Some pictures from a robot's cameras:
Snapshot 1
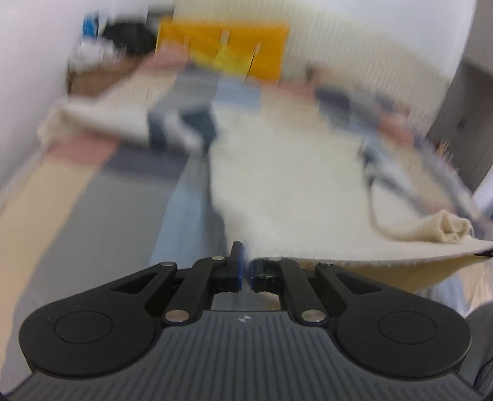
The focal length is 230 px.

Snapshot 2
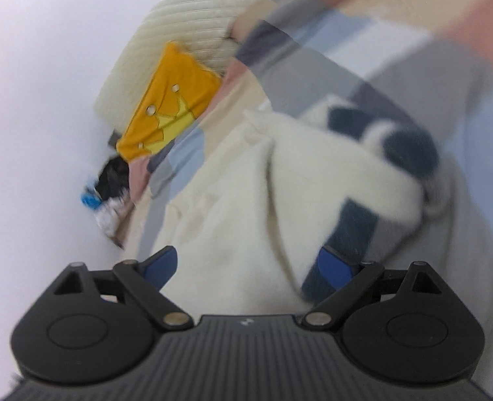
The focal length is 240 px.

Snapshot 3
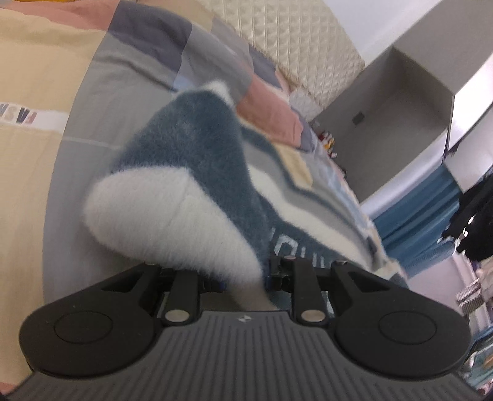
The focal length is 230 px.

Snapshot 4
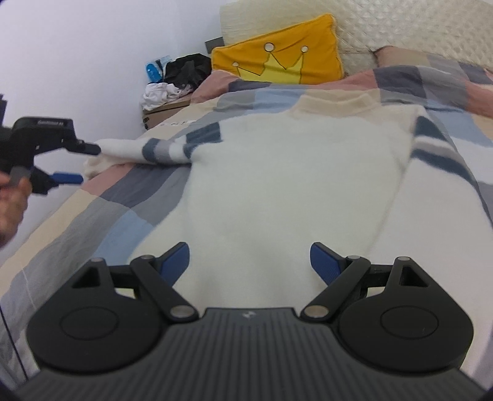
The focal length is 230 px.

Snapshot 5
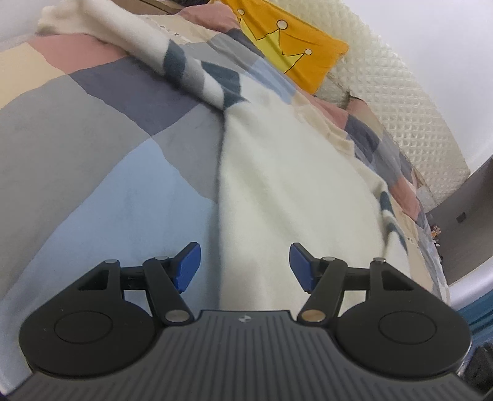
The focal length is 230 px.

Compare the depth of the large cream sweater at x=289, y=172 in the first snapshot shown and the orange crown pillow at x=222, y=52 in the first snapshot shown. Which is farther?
the orange crown pillow
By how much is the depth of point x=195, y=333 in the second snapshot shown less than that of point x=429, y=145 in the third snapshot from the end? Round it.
96 cm
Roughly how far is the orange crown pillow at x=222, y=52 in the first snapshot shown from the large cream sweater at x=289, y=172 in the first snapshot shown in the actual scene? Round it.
about 82 cm
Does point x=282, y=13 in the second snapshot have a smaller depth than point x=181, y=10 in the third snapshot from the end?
no
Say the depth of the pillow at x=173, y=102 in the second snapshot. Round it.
about 94 cm
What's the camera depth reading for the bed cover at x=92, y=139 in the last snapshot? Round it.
about 19 cm
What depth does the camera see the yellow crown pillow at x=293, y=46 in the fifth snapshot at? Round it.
about 86 cm
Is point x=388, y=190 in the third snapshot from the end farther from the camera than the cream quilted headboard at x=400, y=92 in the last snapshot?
yes
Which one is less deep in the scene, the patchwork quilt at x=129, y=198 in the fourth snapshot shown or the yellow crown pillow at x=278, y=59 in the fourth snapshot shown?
the patchwork quilt
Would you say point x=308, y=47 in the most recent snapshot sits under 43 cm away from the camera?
no
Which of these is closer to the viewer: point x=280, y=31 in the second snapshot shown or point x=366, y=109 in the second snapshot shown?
point x=366, y=109 in the second snapshot shown
